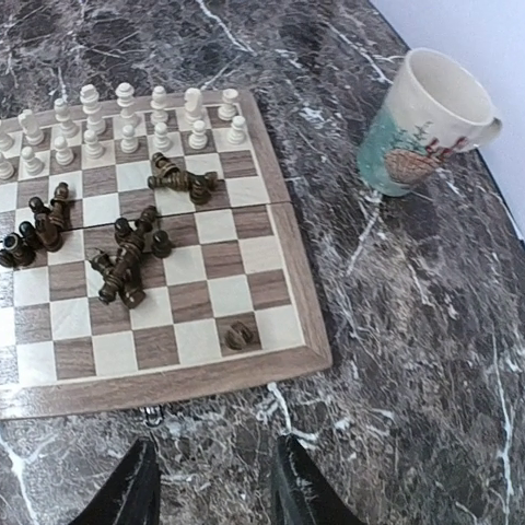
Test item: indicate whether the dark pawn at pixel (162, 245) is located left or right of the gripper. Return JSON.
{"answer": "left"}
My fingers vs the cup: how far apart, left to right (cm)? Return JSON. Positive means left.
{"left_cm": -17}
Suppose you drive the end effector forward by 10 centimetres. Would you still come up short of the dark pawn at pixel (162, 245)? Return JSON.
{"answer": true}
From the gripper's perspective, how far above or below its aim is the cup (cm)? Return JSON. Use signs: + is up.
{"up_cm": 9}
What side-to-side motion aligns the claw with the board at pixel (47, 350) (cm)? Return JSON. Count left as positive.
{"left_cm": 12}
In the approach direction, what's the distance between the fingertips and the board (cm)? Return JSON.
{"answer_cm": 14}
